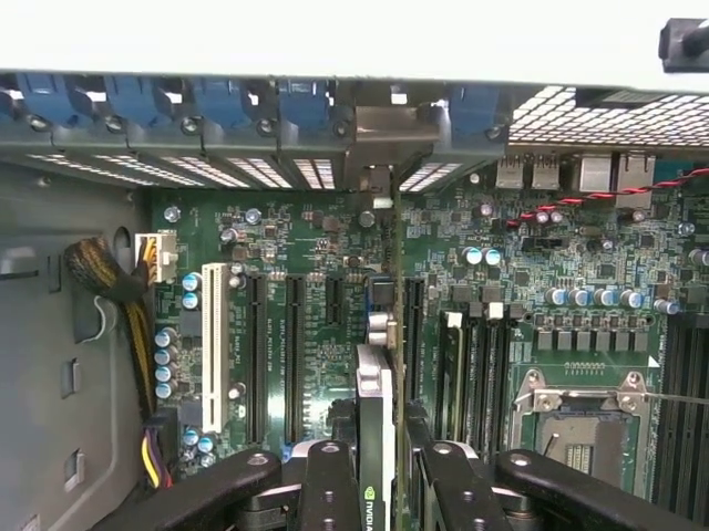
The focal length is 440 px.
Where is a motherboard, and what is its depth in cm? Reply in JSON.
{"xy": [535, 318], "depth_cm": 23.3}
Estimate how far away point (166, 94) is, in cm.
11.0
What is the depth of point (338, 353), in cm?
23.2
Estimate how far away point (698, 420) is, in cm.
23.8
